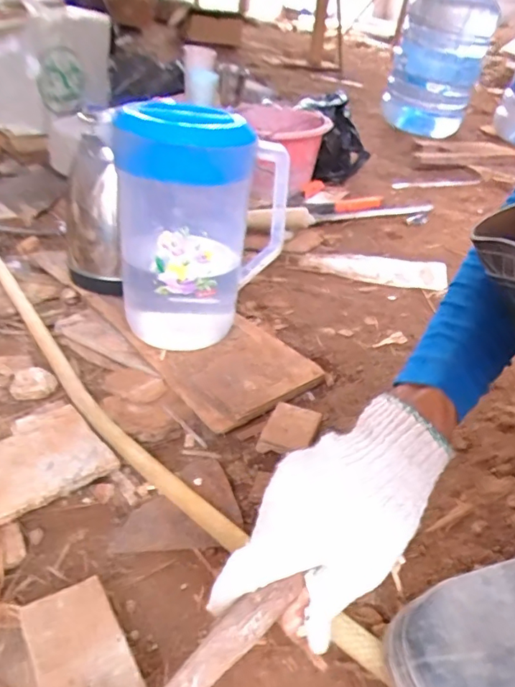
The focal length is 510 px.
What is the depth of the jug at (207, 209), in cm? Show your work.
Edges: (199, 105), (199, 350)
Physical span ≈ 30.3 cm
Apparent span = 350 - 105 = 245 px
Distance from the camera = focal length · physical span / apparent span = 510 · 30.3 / 245 = 63.1 cm
